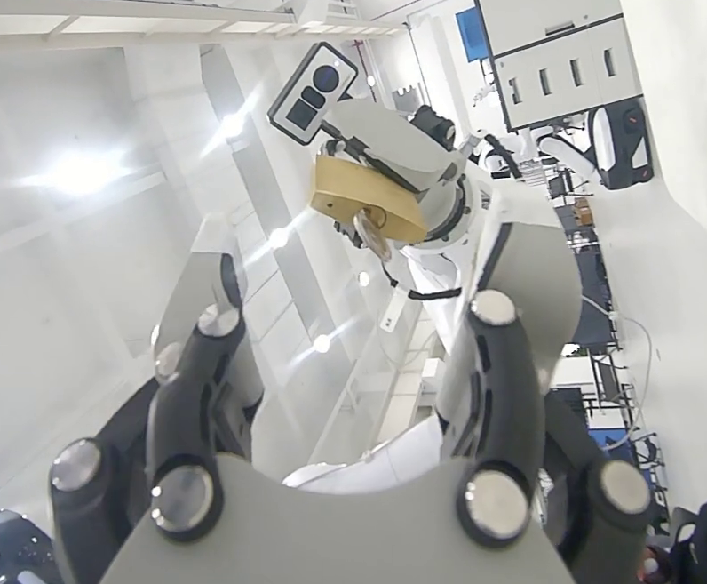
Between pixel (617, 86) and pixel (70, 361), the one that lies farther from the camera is pixel (70, 361).
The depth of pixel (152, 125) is 316 centimeters.
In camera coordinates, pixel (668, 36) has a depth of 34 centimeters.
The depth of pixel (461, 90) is 531 centimeters.
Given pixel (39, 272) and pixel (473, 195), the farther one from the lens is pixel (39, 272).
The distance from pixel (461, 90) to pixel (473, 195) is 581 centimeters.
